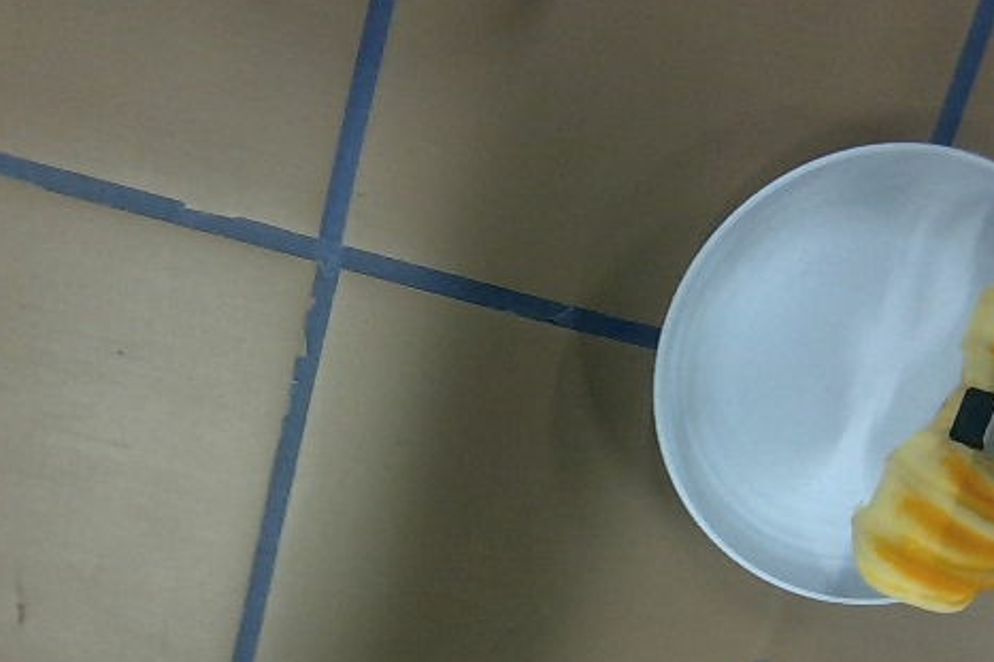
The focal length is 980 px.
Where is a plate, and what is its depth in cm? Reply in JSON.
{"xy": [803, 388], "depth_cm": 44.8}
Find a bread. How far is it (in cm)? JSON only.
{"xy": [950, 514], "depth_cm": 38.0}
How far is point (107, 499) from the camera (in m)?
0.464
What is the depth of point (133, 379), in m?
0.456
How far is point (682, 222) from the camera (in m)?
0.439
